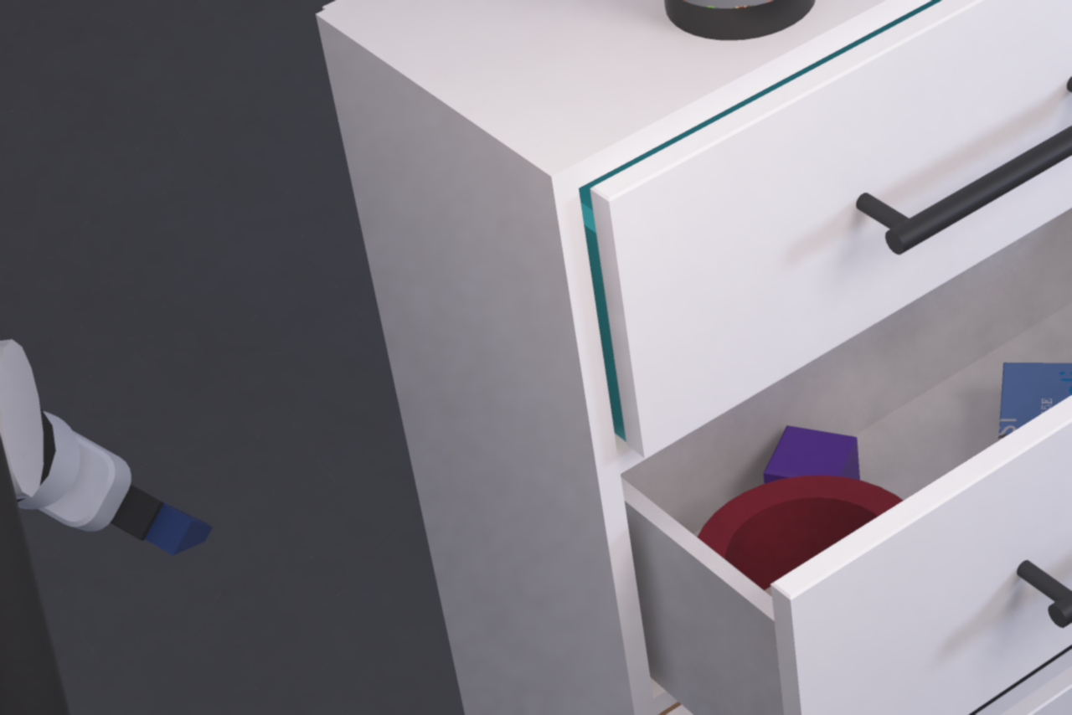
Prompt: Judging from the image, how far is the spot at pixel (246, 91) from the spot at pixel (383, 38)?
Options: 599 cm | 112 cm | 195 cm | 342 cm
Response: 112 cm

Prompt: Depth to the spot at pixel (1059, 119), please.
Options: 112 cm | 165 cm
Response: 112 cm

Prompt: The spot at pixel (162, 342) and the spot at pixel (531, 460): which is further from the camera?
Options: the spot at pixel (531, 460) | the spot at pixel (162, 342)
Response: the spot at pixel (162, 342)

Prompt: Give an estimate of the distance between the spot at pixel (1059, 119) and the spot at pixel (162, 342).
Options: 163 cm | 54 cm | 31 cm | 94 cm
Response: 94 cm

